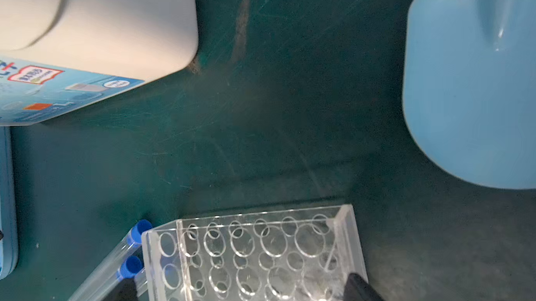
So to get the blue cap seen at <130, 267> to the pale blue plastic scoop seen at <505, 75>, are we moving it closer to the camera or farther from the camera?

Closer

Which way does the blue cap seen at <130, 267> have to go in the picture to reach the pale blue plastic scoop seen at <505, 75>? Up or down?

Up

Horizontally in the image, is the pale blue plastic scoop seen at <505, 75> on the left or the right of the blue cap seen at <130, 267>?

Right

